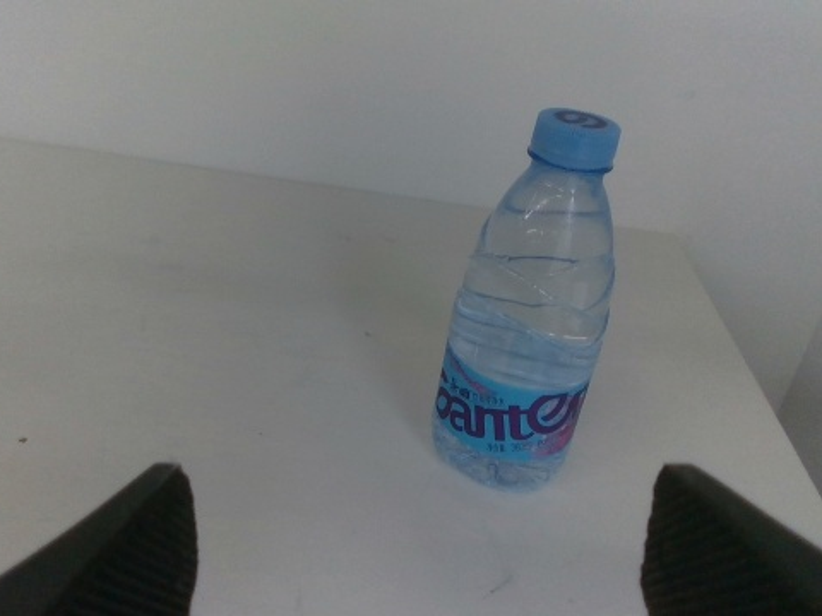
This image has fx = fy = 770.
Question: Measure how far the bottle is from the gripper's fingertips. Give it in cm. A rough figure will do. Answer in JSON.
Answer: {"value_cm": 19}

